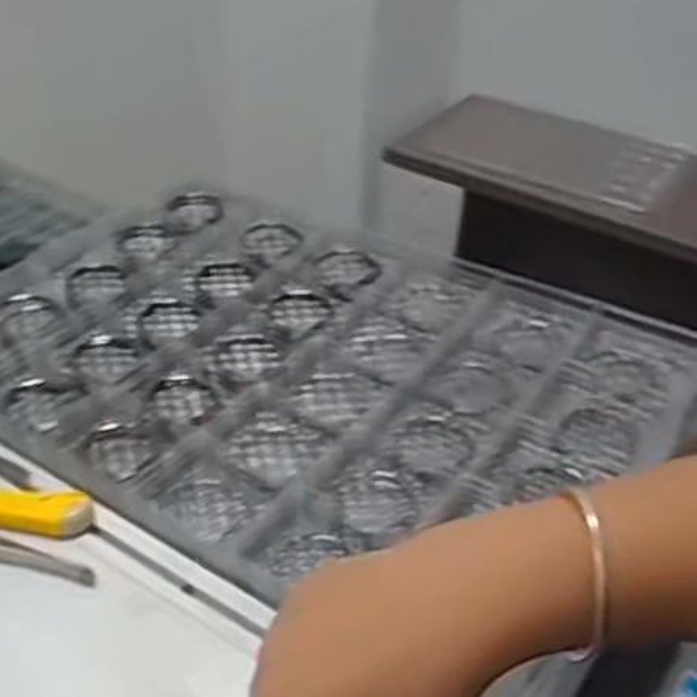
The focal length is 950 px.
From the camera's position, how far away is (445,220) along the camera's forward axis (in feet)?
5.063

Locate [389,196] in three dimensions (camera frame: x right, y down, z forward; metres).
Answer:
(0.066, -0.248, 1.583)

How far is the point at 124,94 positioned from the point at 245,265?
112.1cm

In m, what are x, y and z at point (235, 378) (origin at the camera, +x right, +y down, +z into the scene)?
(-0.070, 0.019, 0.593)

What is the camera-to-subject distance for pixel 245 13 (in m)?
1.599

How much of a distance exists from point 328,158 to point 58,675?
4.274 feet

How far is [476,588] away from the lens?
1.098 feet

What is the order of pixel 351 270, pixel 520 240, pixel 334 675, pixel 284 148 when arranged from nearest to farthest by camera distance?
pixel 334 675 < pixel 351 270 < pixel 520 240 < pixel 284 148

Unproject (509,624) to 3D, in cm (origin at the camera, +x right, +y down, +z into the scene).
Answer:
(5.6, 9.5, 32.8)

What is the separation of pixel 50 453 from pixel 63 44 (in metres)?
1.317

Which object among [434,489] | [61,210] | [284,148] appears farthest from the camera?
[284,148]

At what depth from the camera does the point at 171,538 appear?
478 mm

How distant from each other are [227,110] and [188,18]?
0.162 meters

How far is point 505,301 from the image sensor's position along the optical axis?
0.636 metres

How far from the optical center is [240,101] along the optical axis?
166.6cm

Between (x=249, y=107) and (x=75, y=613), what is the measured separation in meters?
1.346

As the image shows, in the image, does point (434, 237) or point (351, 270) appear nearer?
point (351, 270)

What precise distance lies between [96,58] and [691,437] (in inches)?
55.58

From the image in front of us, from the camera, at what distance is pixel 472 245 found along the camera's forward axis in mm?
1571

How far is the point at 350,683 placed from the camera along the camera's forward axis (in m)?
0.338

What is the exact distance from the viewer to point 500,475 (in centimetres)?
52.7

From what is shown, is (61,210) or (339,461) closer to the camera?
(339,461)

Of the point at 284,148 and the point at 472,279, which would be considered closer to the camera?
the point at 472,279
